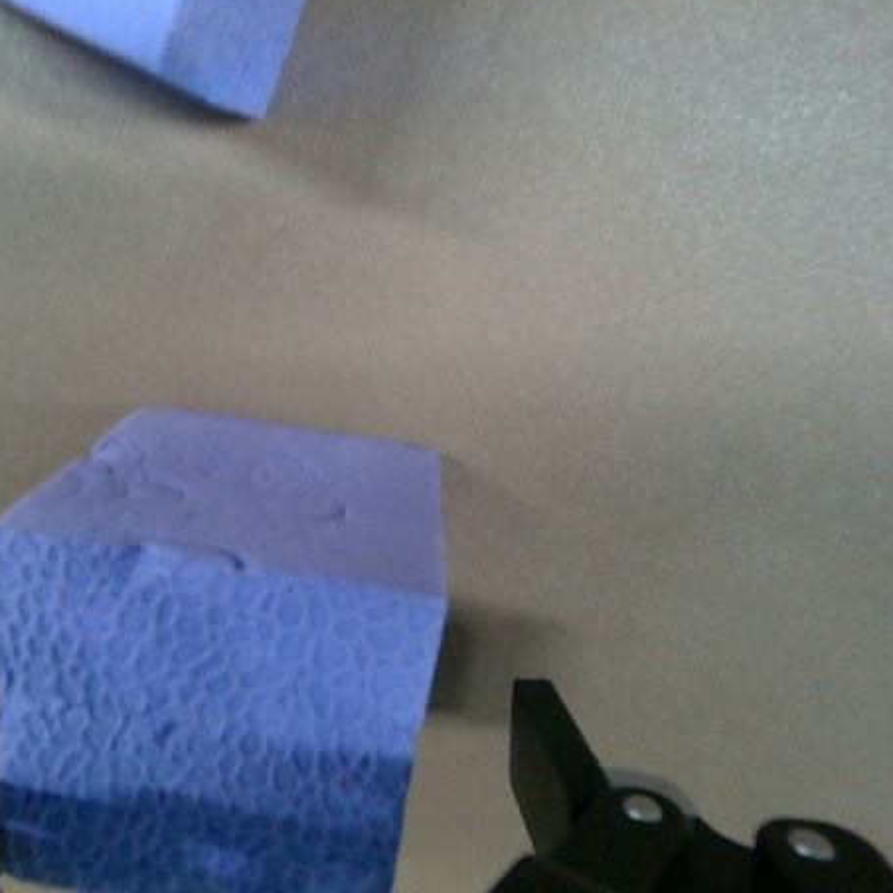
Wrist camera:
The lateral and vertical move bringing the gripper in line with the purple foam cube at pixel x=222, y=601 is 0.003 meters to the left and 0.047 meters up.
